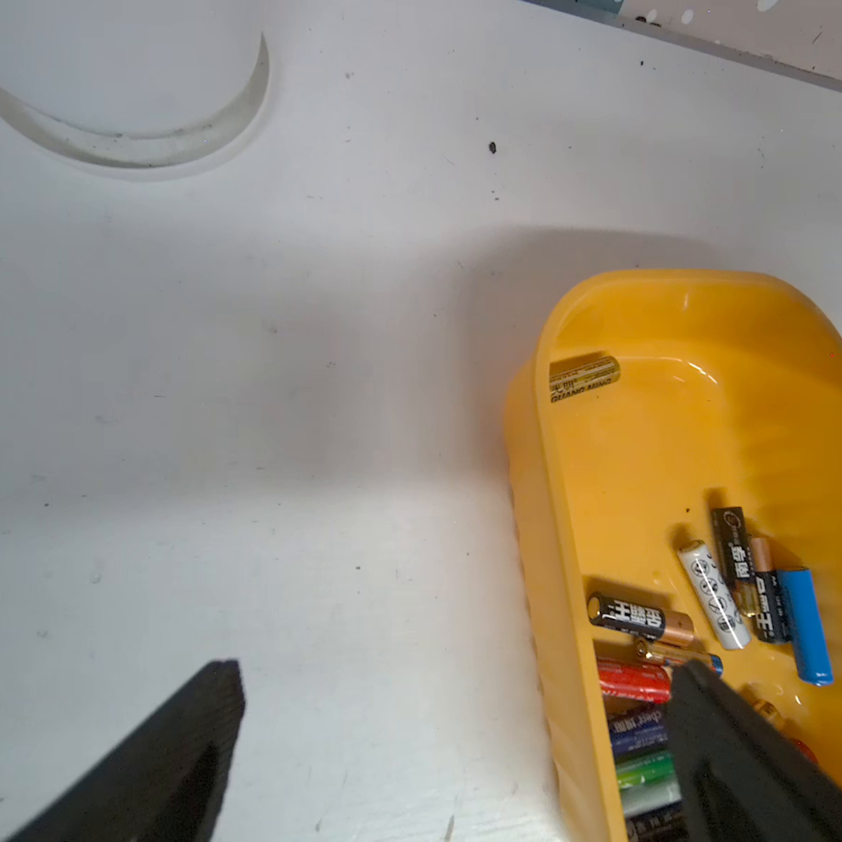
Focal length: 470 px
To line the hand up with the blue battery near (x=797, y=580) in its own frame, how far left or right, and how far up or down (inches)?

right: 7, down: 3

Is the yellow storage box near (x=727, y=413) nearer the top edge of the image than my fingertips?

yes

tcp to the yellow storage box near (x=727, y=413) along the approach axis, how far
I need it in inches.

7

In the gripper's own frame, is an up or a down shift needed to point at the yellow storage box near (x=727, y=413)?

down

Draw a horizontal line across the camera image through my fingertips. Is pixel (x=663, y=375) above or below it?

above

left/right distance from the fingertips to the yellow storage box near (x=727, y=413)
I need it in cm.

right: 15

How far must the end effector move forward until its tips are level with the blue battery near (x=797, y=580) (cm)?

11

